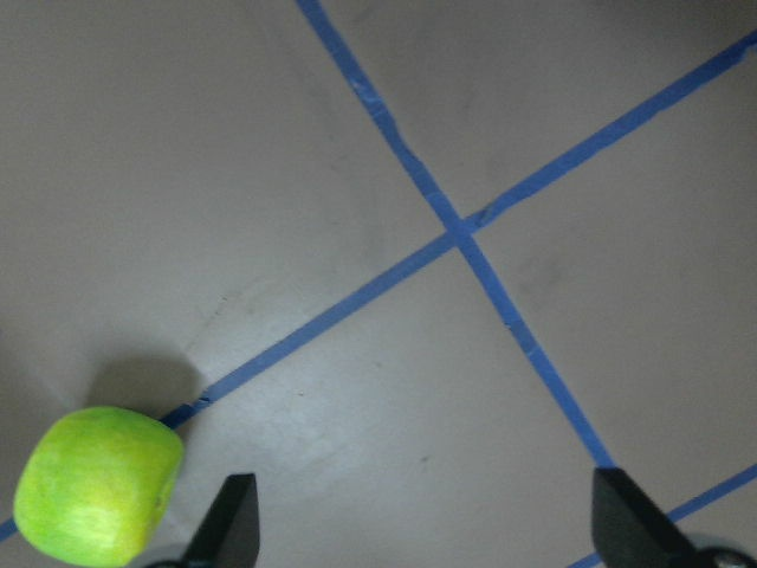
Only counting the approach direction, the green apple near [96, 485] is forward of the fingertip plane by 10.9 cm.
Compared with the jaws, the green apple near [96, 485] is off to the left.
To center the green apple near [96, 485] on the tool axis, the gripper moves 15.5 cm left and 5.6 cm down.
